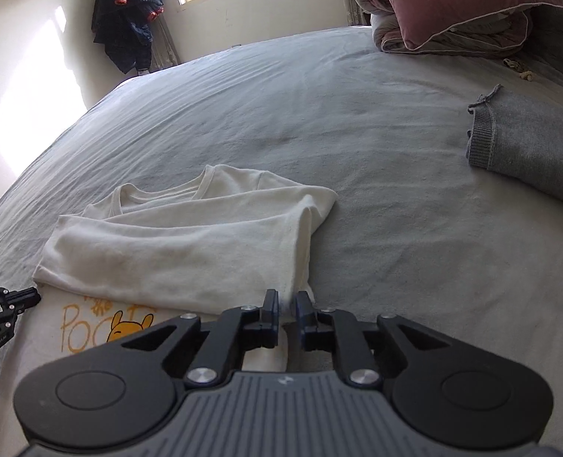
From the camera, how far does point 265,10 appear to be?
1.74 meters

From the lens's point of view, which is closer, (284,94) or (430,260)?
(430,260)

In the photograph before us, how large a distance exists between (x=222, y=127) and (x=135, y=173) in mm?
159

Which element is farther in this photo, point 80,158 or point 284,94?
point 80,158

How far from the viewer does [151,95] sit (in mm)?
828

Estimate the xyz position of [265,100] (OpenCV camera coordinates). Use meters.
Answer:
(-0.030, -0.228, 0.457)

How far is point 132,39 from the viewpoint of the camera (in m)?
1.63

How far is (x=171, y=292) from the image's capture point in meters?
0.18

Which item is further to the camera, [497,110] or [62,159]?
[62,159]

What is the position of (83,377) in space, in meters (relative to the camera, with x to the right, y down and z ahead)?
(-0.047, 0.036, 0.046)

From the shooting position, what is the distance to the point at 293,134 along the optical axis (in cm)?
34.0

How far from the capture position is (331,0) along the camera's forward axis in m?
1.58

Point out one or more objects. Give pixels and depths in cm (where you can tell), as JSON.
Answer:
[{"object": "folded grey garment", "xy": [530, 150]}, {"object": "white T-shirt", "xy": [177, 242], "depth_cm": 21.7}, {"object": "grey bed", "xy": [319, 104], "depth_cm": 38.9}]

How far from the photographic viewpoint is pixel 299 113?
0.38m

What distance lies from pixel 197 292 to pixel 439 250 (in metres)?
0.17

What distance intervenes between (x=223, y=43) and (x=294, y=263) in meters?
2.53

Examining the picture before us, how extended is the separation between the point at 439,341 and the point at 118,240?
27.1 cm

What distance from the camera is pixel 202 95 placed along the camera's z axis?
1.973 ft
